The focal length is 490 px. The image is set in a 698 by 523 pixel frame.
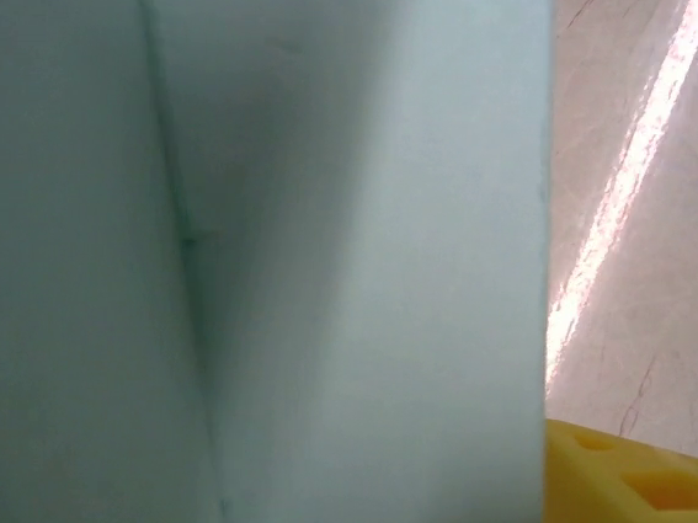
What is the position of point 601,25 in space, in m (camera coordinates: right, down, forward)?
(0.074, -0.069, 0.139)

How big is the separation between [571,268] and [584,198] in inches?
0.90

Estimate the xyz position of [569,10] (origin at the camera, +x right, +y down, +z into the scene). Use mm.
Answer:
(64, -73, 138)

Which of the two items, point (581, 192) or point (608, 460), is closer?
point (608, 460)

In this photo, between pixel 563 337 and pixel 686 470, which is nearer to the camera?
pixel 686 470

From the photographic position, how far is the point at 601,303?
0.158 metres

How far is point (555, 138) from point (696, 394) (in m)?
0.103

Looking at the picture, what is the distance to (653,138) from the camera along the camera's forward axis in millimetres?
145

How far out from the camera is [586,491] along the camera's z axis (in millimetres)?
68

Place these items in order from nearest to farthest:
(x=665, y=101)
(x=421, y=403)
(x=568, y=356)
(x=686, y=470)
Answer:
(x=421, y=403) < (x=686, y=470) < (x=665, y=101) < (x=568, y=356)

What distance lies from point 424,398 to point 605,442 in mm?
54

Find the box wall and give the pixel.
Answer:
(340, 250)

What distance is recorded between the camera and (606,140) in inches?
5.75

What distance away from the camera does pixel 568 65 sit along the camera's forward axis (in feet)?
0.465

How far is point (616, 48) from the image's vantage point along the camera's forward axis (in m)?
0.140

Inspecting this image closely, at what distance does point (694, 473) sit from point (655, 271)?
0.103m

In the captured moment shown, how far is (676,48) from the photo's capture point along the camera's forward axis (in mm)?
139

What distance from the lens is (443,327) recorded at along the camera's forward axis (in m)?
0.042
